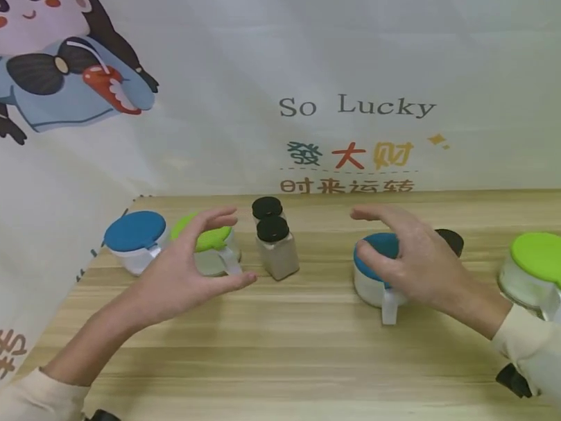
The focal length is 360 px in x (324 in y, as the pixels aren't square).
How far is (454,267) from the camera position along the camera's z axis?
32.5 cm

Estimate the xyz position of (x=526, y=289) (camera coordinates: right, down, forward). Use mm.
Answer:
(311, 113, 427)

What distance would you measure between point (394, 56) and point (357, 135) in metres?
0.15

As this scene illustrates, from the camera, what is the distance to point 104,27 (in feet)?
1.52

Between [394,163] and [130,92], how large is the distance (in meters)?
0.42

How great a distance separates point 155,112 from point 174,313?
356 millimetres

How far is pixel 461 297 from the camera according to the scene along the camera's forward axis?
30.9 centimetres

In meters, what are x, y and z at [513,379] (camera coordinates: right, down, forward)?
(0.216, 0.175, 0.317)

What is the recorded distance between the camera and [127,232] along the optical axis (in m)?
0.55

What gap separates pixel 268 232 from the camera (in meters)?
0.50

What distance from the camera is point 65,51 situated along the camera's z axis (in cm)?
50.2

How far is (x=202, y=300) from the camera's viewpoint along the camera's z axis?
36.1cm

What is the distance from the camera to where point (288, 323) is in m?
0.47

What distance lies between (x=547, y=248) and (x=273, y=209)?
0.35 metres

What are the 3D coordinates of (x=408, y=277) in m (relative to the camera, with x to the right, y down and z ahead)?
(0.121, 0.070, 0.329)

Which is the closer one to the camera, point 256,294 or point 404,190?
point 256,294

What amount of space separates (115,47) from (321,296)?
17.98 inches

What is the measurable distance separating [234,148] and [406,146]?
11.00 inches

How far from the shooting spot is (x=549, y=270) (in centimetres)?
38.6
